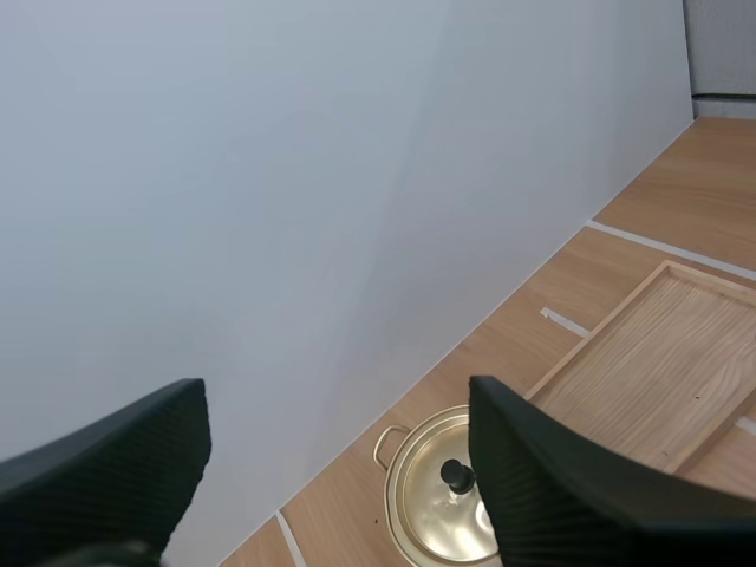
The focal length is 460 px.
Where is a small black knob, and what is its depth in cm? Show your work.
Pixel: (457, 475)
Edge pixels: (444, 462), (471, 489)
Apparent span = √((471 − 444)² + (489 − 462)²) = 38 px
Real span ≈ 3.5 cm
Depth = focal length × real span / apparent span = 460 × 3.5 / 38 = 42.4 cm
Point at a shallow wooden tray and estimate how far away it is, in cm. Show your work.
Pixel: (659, 380)
Edge pixels: (611, 314), (727, 431)
Apparent span = √((727 − 611)² + (431 − 314)²) = 165 px
Real span ≈ 16.4 cm
Depth = focal length × real span / apparent span = 460 × 16.4 / 165 = 45.7 cm
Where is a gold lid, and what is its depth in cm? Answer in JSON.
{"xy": [440, 526], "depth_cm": 42.8}
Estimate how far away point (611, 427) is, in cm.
47.4
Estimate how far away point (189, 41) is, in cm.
36.1
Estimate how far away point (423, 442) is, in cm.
49.9
